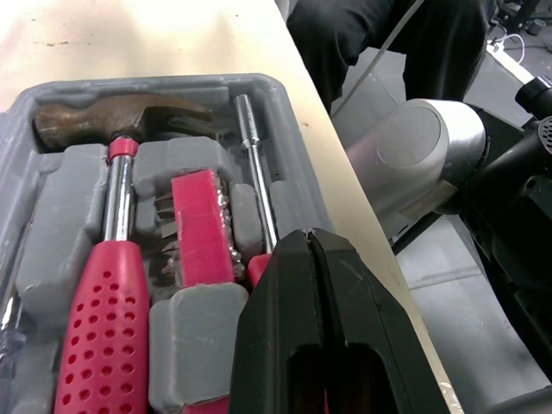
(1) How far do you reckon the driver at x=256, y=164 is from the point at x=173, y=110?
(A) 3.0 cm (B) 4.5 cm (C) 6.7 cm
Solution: B
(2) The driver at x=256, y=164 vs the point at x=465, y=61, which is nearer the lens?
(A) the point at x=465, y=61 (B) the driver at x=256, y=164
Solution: B
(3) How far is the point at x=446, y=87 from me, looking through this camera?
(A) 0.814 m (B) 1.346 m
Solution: A
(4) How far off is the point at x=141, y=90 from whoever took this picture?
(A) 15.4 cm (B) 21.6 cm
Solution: A
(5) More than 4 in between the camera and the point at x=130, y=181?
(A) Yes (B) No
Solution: A
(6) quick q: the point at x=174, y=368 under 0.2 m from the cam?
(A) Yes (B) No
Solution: A
